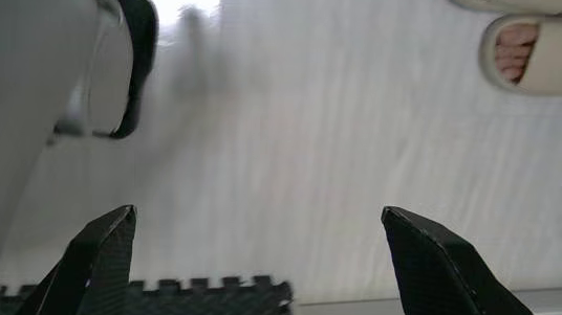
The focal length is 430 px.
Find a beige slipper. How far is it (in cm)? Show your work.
Location: (542, 77)
Opposite edges: (521, 16), (521, 91)
Size in pixels = 91 − 16 = 75 px
Actual size ≈ 10.2 cm
Depth = focal length × actual size ÷ size in pixels = 430 × 10.2 ÷ 75 = 58.5 cm
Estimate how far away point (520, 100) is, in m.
0.650
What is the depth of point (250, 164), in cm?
64.7
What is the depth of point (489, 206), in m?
0.712
